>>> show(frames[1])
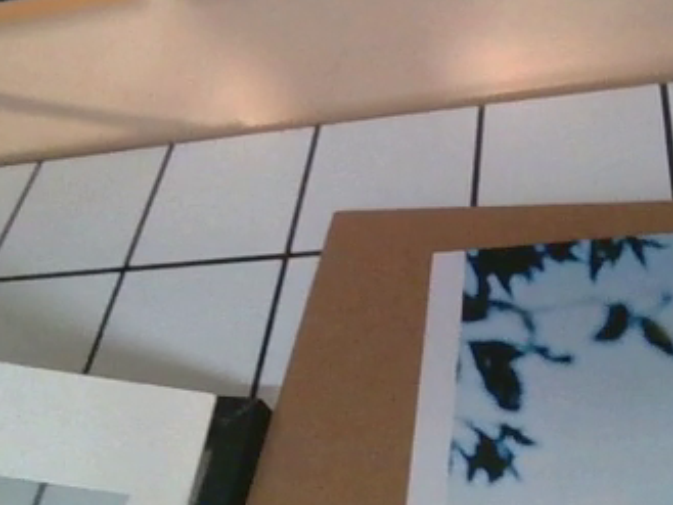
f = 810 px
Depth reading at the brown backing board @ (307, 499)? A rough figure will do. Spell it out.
thirty-four centimetres
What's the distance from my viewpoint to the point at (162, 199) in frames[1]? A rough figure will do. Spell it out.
fifty centimetres
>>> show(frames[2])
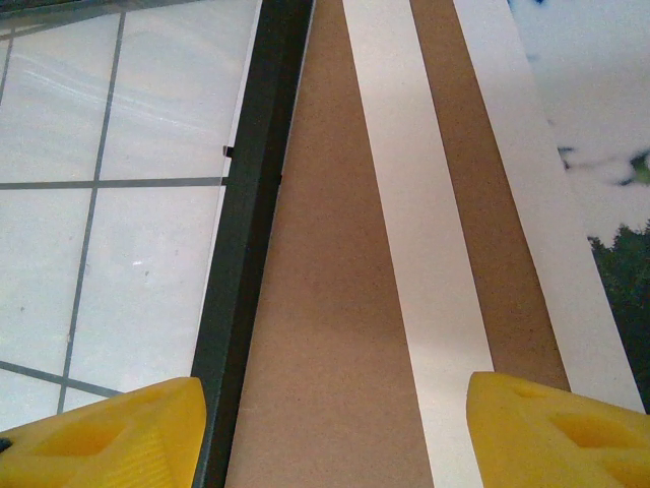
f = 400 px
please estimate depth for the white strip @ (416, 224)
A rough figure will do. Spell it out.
fourteen centimetres
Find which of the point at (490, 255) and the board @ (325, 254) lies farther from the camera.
the board @ (325, 254)
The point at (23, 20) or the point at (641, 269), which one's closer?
the point at (641, 269)
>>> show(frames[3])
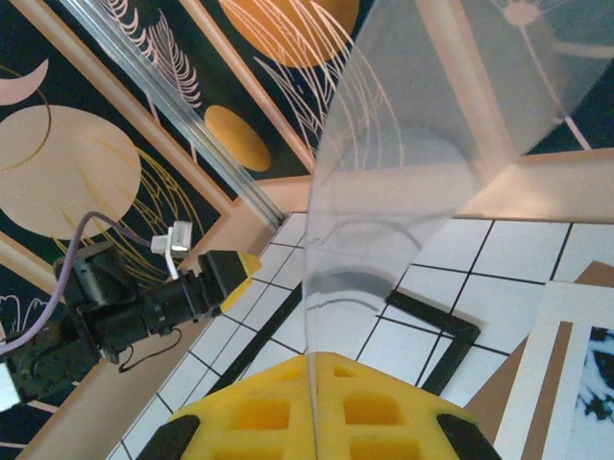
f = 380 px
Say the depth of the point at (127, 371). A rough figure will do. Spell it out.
seventy-nine centimetres
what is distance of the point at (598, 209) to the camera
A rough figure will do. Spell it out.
forty-five centimetres
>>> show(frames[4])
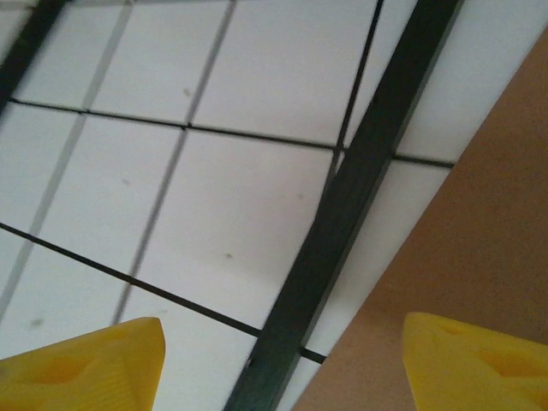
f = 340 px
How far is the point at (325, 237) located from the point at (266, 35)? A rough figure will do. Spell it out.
fourteen centimetres
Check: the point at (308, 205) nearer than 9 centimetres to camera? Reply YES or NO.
NO
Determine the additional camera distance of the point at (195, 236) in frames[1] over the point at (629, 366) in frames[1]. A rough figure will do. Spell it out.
fourteen centimetres
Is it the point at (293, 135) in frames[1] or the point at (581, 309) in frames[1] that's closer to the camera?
the point at (581, 309) in frames[1]
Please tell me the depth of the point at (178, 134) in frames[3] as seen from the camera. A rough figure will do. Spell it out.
eighty-four centimetres
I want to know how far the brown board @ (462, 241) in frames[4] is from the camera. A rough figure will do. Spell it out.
fourteen centimetres
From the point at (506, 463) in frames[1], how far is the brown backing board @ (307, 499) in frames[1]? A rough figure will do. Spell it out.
nine centimetres
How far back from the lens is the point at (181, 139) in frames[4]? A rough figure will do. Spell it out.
twenty-one centimetres
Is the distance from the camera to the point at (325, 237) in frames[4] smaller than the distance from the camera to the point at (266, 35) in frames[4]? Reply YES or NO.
YES
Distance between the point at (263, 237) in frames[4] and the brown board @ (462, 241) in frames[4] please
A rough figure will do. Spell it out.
nine centimetres
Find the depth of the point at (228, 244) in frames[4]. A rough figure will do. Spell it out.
eighteen centimetres
